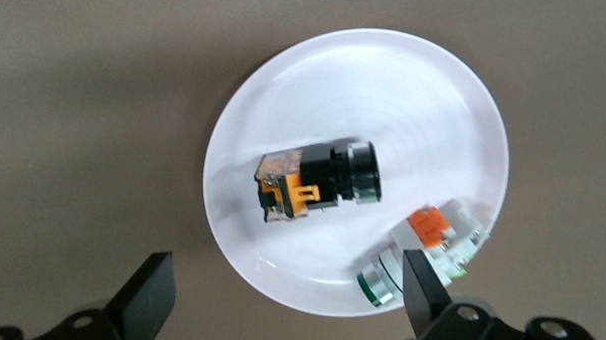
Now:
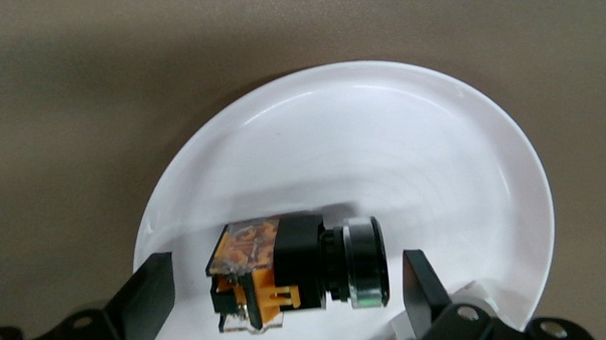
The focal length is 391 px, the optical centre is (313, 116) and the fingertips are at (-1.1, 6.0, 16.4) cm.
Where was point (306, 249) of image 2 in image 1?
[322, 161]
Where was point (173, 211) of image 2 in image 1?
[227, 145]
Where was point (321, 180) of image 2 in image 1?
[332, 120]
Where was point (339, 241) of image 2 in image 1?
[345, 158]
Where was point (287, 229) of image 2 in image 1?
[308, 151]
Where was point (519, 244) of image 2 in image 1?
[485, 167]
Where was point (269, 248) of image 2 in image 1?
[296, 163]
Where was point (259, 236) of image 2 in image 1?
[288, 159]
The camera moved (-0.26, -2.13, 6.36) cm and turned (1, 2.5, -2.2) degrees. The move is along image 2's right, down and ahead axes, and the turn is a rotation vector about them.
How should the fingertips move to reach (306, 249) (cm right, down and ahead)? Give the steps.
In image 1: (322, 161)
Lens distortion: small
Corrected for the turn = (322, 161) rotated by (-1, -2.5, 2.2) degrees = (303, 168)
Disparity in y = 168 - 249 = -81 px
Pixels from centre = 168 - 116 = 52 px
Depth = (focal length · move down - pixels from centre · move ahead) / disparity = (391 · (-2.13) - 52 · 6.36) / (-81) = (-832.83 - 330.72) / (-81) = -1163.55 / (-81) = 14.4 cm
Right of the camera = (x - centre x) · depth / focal length = (306 - 313) · 14.4 / 391 = -0.3 cm
Down from the camera = (y - centre y) · depth / focal length = (249 - 116) · 14.4 / 391 = 4.9 cm
Offset = (right, down, depth) - fingertips = (-0.3, 4.9, 14.4) - (-1.1, 6.0, 16.4) = (0.8, -1.1, -2.0) cm
Would the fingertips close on that exact spot? maybe
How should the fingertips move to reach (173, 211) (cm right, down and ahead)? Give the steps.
In image 1: (227, 145)
Lens distortion: small
Corrected for the turn = (227, 145) rotated by (-1, -2.5, 2.2) degrees = (208, 149)
Disparity in y = 149 - 211 = -62 px
Pixels from centre = 149 - 116 = 33 px
Depth = (focal length · move down - pixels from centre · move ahead) / disparity = (391 · (-2.13) - 33 · 6.36) / (-62) = (-832.83 - 209.88) / (-62) = -1042.71 / (-62) = 16.8 cm
Right of the camera = (x - centre x) · depth / focal length = (173 - 313) · 16.8 / 391 = -6.0 cm
Down from the camera = (y - centre y) · depth / focal length = (211 - 116) · 16.8 / 391 = 4.1 cm
Offset = (right, down, depth) - fingertips = (-6.0, 4.1, 16.8) - (-1.1, 6.0, 16.4) = (-4.9, -1.9, 0.4) cm
Would the fingertips close on that exact spot? no
